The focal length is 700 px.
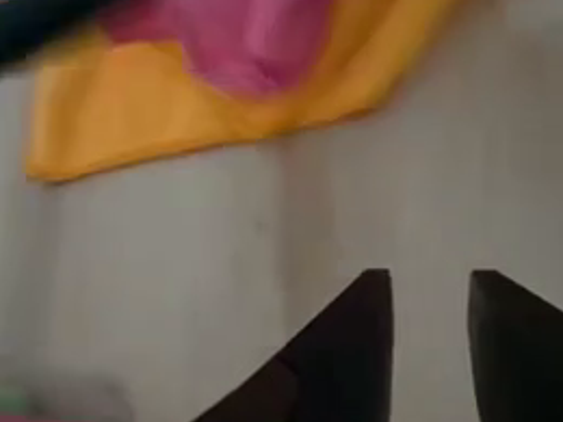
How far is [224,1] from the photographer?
10.84 inches

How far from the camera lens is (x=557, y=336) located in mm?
77

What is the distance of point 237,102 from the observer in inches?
11.44

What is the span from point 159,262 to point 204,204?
0.03 meters

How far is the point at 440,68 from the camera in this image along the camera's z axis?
0.26 m

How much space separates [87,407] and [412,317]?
139mm

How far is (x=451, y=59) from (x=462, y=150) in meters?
0.04

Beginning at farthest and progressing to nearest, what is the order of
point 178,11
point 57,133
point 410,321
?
point 57,133 > point 178,11 > point 410,321

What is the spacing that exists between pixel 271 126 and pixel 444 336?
107 mm

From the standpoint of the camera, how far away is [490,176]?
0.25 meters

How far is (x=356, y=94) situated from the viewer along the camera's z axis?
0.880ft

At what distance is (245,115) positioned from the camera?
288 mm

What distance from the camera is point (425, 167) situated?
0.846 feet

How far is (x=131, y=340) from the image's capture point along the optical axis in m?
0.30

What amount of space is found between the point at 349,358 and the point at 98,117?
274mm

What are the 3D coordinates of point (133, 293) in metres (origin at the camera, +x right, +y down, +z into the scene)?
(-0.060, 0.034, 0.301)

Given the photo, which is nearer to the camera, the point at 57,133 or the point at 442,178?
the point at 442,178

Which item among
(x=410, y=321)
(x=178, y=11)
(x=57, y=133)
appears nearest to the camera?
(x=410, y=321)

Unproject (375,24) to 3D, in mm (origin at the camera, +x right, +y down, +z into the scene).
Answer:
(37, -73, 268)

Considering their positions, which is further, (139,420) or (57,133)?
(57,133)

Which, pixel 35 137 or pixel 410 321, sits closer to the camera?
pixel 410 321

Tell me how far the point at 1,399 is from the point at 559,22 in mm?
272

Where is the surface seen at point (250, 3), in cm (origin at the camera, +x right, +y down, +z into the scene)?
(-1.1, -8.0, 27.2)
